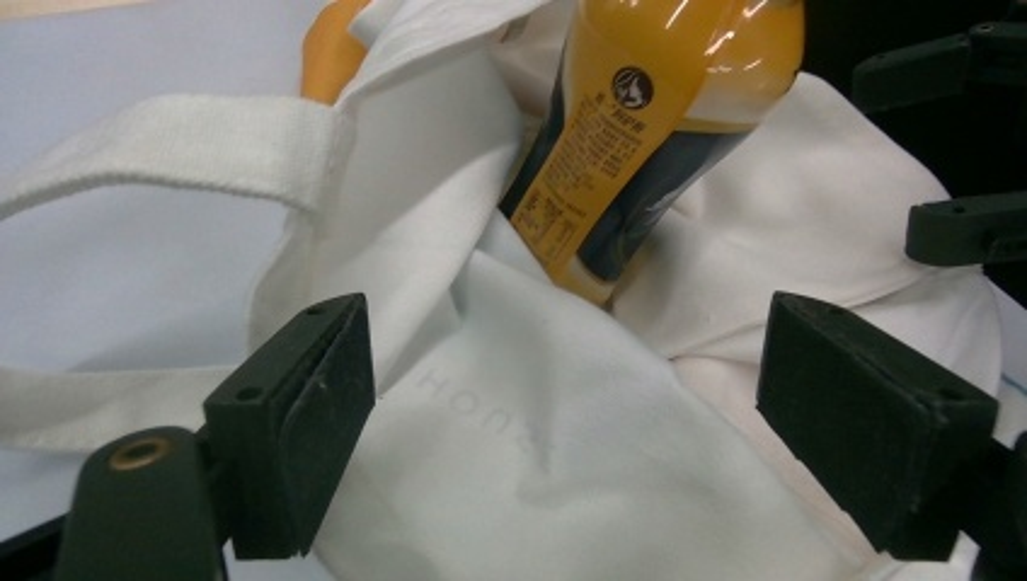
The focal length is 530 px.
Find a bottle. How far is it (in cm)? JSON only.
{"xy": [679, 66], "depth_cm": 11.9}
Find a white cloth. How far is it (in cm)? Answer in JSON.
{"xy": [572, 456], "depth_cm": 14.7}
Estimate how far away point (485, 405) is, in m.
0.162
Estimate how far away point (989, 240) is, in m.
0.159
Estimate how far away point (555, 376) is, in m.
0.152
